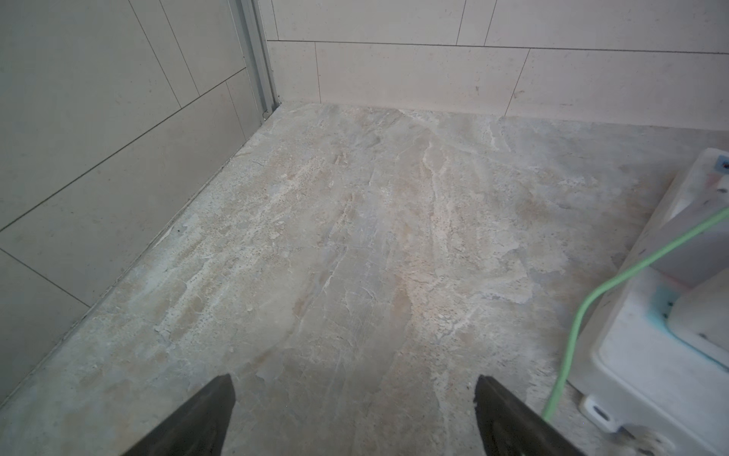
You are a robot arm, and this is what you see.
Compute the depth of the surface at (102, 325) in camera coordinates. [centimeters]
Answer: 18.4 cm
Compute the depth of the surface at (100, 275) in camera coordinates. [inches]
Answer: 9.8 in
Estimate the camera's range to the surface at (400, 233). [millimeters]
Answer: 233 mm
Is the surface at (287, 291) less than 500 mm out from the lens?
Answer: yes
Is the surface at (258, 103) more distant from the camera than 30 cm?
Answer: yes
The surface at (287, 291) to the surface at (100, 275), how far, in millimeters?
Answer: 205 mm
